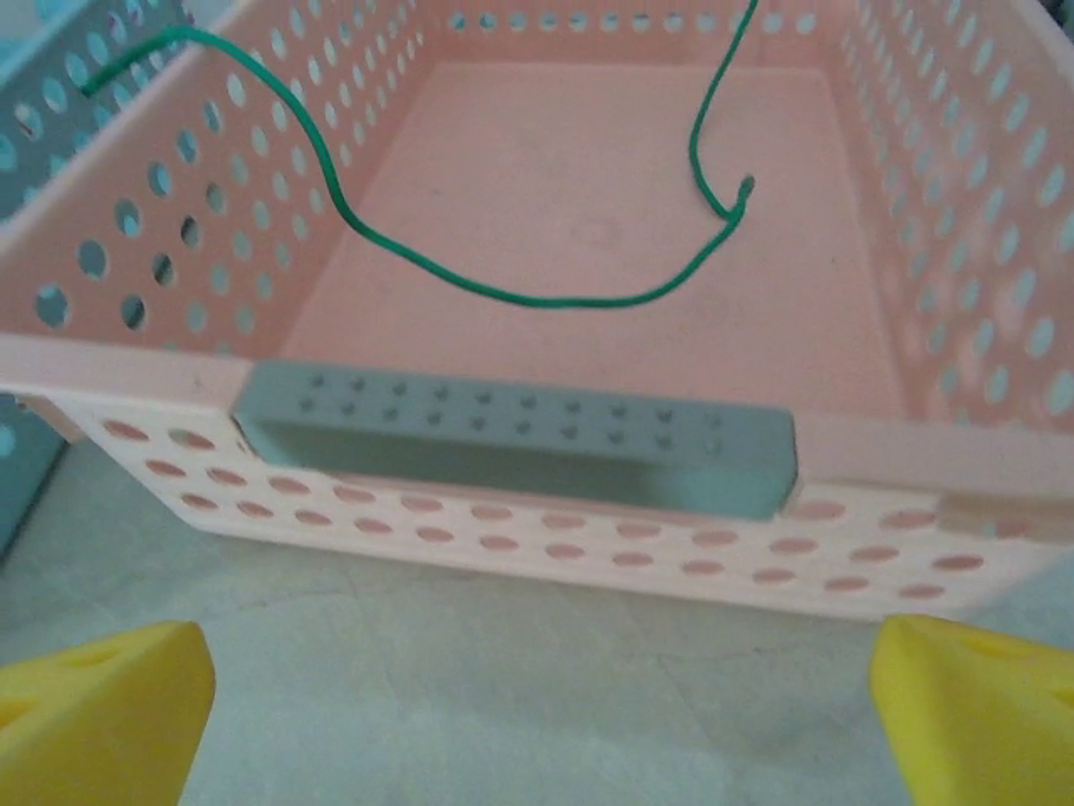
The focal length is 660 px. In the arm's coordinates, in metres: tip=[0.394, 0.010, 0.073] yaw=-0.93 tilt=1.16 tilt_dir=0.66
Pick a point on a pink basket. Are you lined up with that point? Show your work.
Pink basket: at (885, 301)
Going straight down, the gripper lands at: (551, 756)
Gap right in the image ≈ 0.109 m
Gap up in the image ≈ 0.126 m
Image right, in the arm's axes = (cos(yaw), sin(yaw)) = (cos(-0.93), sin(-0.93)) = (0.598, -0.802)
Image up, in the arm's axes = (-sin(yaw), cos(yaw)) = (0.802, 0.598)
Move = gap right × image right + gap up × image up = 0.109 × (0.598, -0.802) + 0.126 × (0.802, 0.598) = (0.166, -0.012) m
Goal = tip + move = (0.394, 0.010) + (0.166, -0.012) = (0.560, -0.002) m
Length of the move = √(0.166² + (-0.012)²) = 0.166 m
Lined up (within 0.02 m)? 0.166 ≥ 0.02, so no
